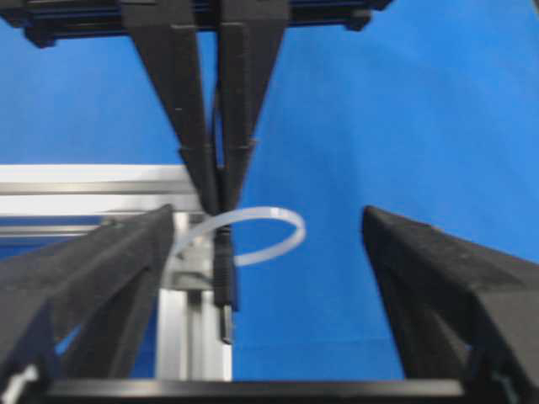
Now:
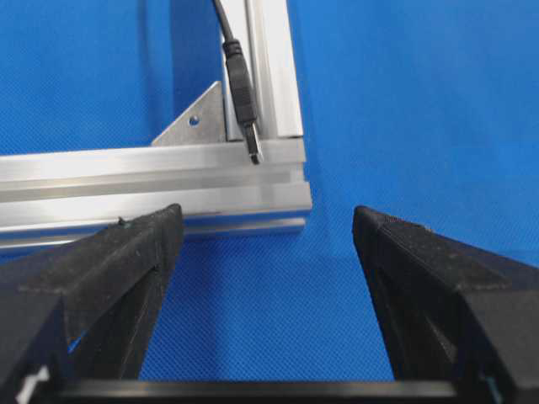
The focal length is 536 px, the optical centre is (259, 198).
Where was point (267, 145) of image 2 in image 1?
out of view
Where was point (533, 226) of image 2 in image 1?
out of view
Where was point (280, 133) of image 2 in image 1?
out of view
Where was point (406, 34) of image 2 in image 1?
out of view
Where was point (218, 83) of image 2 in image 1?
out of view
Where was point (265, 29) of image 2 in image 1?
out of view
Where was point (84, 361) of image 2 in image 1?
on the gripper
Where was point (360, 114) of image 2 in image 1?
out of view
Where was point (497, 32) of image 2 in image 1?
out of view
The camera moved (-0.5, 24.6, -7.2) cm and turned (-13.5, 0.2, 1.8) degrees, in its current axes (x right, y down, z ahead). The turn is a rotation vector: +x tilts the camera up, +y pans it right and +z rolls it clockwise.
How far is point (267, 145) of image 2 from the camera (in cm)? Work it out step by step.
Match in image 1: out of view, so can't triangulate
Depth by eye ~ 21.2 cm
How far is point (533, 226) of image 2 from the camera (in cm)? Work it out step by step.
Match in image 1: out of view, so can't triangulate
Depth by eye ~ 23.1 cm
